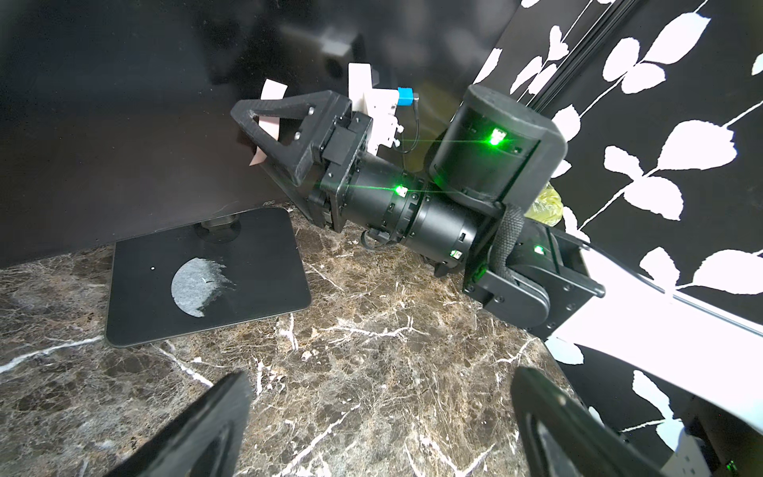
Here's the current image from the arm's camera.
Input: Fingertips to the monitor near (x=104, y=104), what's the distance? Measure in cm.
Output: 22.8 cm
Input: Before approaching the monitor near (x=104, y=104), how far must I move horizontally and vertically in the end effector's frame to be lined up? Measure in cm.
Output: 17.4 cm to the left and 8.0 cm up
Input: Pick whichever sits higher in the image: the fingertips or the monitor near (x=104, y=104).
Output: the monitor near (x=104, y=104)
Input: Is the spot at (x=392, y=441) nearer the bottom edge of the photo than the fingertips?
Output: yes
